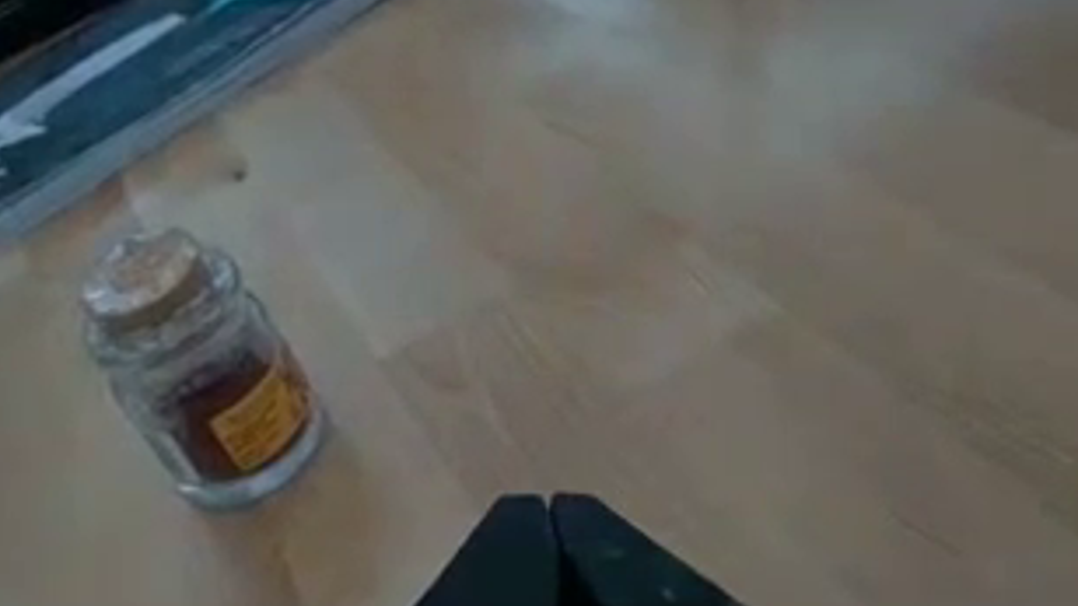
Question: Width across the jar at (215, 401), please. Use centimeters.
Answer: Roughly 3.9 centimeters.

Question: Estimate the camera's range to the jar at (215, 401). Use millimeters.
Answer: Roughly 259 millimeters.

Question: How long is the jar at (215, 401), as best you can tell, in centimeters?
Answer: Roughly 6.7 centimeters.

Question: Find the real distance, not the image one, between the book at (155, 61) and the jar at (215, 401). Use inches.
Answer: Roughly 10.7 inches.

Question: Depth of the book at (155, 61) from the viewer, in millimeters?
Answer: Roughly 485 millimeters.

